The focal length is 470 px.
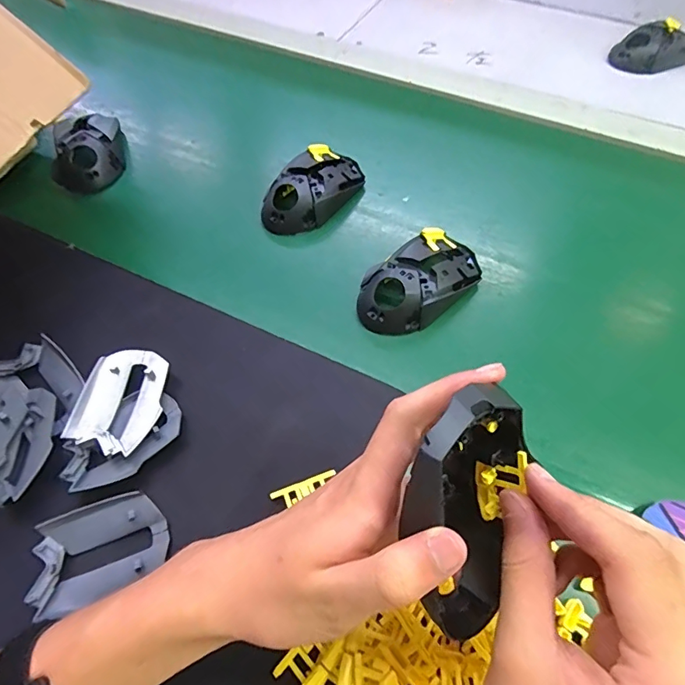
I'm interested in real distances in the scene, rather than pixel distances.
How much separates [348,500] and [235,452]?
0.506 ft

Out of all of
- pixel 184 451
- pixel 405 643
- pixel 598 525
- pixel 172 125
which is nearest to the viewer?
pixel 598 525

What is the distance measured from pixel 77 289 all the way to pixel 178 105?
0.317 metres

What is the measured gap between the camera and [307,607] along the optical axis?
18.8 cm

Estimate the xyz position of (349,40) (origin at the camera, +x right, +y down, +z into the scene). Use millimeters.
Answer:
(10, -420, 650)

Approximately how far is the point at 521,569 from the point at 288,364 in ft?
0.735

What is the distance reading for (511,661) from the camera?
17.4cm

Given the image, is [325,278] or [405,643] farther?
[325,278]

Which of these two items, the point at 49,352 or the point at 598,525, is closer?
the point at 598,525

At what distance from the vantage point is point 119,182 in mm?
501

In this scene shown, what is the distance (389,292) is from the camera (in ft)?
1.358

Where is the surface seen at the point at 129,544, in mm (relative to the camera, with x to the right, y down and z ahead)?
(-138, 131, 303)

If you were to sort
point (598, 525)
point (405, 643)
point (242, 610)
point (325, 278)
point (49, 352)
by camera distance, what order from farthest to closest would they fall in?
point (325, 278) > point (49, 352) > point (405, 643) > point (242, 610) > point (598, 525)

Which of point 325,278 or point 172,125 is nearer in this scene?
point 325,278

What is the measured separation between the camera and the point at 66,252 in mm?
431

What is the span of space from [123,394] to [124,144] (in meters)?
0.347

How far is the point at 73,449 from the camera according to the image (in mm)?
322

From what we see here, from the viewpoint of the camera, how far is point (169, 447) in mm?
330

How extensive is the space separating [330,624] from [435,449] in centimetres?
8.4

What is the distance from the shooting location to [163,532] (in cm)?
30.4

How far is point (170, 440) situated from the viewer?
0.327m

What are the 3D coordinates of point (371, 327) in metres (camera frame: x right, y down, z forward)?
(0.024, -0.013, 0.389)

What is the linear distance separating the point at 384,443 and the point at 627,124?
0.533 m
